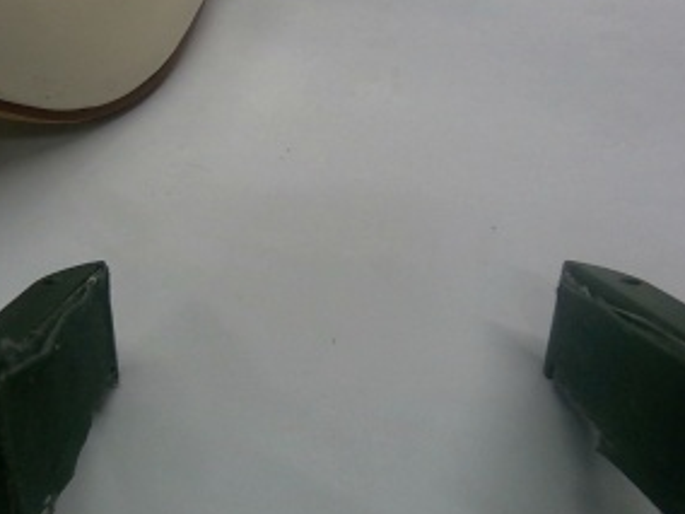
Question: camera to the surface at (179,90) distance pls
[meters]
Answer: 0.151 m

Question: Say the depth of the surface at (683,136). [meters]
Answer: 0.155 m

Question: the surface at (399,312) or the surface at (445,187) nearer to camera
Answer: The surface at (399,312)

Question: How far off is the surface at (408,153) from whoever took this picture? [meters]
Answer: 0.143 m

